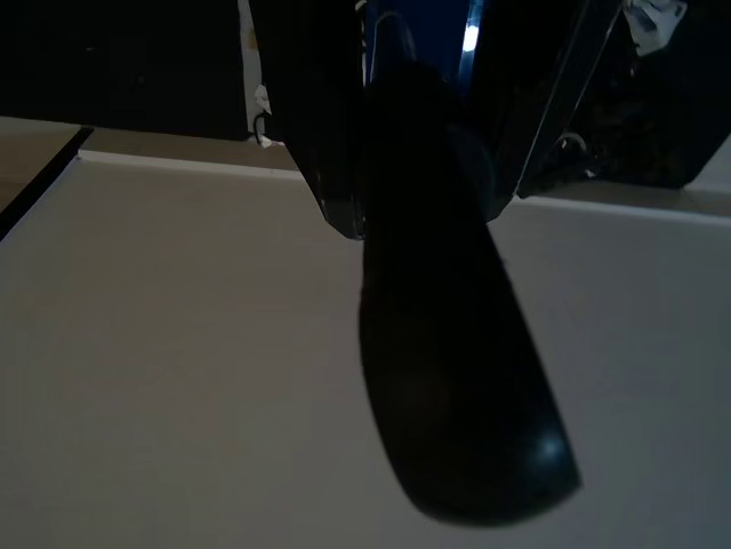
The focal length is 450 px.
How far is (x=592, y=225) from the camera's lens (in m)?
0.883

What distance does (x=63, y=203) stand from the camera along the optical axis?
0.790 metres

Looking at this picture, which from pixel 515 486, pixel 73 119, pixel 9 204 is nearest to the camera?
pixel 515 486

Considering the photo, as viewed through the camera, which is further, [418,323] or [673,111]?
[673,111]

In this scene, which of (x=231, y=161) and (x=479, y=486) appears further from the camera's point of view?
(x=231, y=161)

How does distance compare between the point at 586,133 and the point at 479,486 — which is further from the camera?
the point at 586,133

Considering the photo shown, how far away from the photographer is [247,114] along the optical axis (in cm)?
90.2

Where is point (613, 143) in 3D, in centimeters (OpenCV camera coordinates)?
(47.9, -26.8, 87.3)

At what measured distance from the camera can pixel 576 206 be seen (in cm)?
91.8

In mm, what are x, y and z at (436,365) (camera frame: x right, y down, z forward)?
(10, 11, 62)

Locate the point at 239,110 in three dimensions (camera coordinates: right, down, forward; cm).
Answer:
(-25.3, -34.0, 89.4)

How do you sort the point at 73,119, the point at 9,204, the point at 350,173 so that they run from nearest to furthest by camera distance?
1. the point at 350,173
2. the point at 9,204
3. the point at 73,119

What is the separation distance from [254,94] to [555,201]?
0.635 meters

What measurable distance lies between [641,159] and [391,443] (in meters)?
1.022

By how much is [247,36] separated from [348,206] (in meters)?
0.849

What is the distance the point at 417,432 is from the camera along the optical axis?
6.0 cm

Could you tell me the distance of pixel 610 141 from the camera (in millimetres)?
855

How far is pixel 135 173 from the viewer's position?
33.66 inches

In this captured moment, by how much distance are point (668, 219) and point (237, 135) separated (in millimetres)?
904

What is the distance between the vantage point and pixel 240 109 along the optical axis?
2.927 feet

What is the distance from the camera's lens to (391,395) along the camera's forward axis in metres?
0.065

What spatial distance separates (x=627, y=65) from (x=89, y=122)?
1.026m
